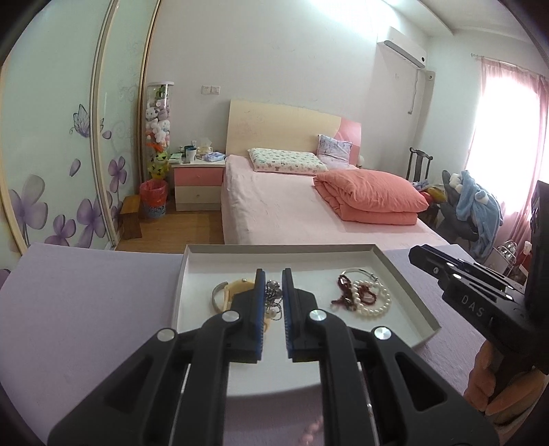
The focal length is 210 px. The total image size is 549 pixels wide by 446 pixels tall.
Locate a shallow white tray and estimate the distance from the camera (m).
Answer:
[184,276], 0.249 m

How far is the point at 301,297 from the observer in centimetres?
9.1

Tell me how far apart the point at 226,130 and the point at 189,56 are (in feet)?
2.87

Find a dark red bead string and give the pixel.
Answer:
[345, 295]

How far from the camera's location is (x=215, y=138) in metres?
1.88

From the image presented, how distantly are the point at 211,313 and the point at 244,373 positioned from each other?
0.277ft

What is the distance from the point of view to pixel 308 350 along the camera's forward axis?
62 millimetres

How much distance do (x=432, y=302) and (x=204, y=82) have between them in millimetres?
2143

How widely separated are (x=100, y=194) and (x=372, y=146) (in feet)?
9.27

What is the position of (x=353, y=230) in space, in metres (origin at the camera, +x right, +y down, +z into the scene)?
(0.438, 0.037, 1.104)

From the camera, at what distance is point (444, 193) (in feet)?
5.44

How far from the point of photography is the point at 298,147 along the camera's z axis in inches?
80.60

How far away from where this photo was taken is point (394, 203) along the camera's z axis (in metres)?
1.13

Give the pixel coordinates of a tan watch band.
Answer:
(236, 286)

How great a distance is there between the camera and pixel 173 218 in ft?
5.51

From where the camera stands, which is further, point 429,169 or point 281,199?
point 429,169

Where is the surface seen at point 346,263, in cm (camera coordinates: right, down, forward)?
(12.6, 6.8, 34.5)

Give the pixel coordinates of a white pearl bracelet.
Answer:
(375,303)

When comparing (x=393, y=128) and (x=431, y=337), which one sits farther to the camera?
(x=393, y=128)

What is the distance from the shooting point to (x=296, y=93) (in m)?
1.82

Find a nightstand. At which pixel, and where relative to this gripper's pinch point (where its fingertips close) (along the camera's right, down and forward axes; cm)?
(198, 185), offset (-64.5, -36.8, 159.4)

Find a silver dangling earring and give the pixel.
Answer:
(272,297)
